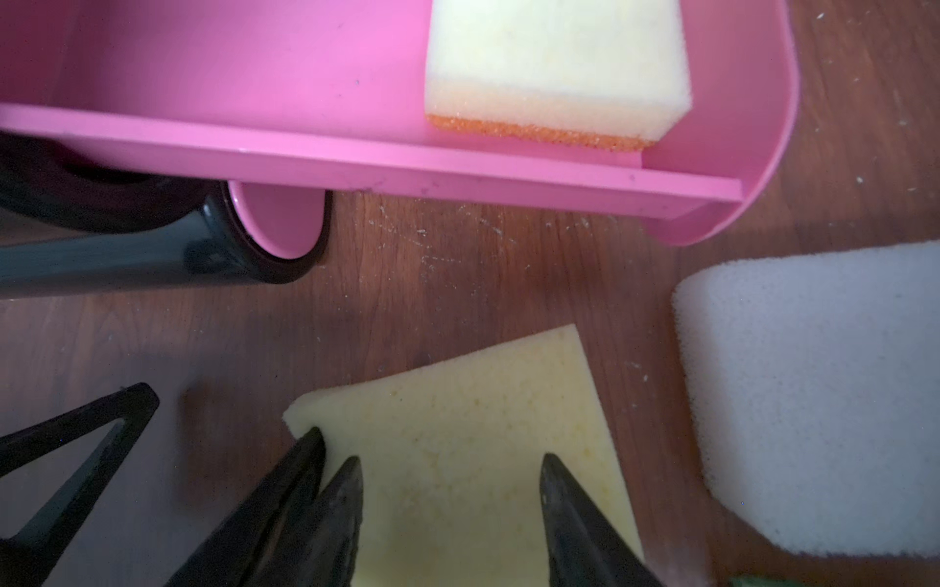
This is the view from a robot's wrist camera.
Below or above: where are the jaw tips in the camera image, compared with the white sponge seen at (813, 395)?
Below.
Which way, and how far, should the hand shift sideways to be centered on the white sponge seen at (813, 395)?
Right 9.7 centimeters.
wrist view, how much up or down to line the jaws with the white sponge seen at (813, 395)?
Up 2.4 centimeters.
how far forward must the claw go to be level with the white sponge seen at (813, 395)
Approximately 0.6 centimeters.
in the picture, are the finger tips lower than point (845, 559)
No.
